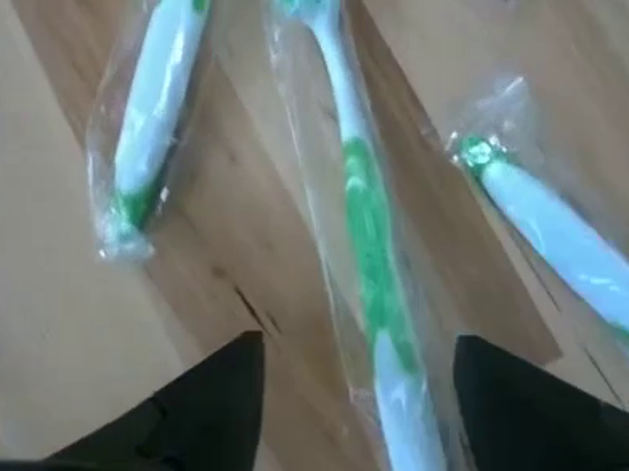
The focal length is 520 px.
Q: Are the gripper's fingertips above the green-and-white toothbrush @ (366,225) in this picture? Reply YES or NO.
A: NO.
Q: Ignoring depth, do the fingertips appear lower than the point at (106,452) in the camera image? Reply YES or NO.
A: NO.
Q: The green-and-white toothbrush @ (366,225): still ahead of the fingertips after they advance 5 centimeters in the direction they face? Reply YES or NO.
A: NO.
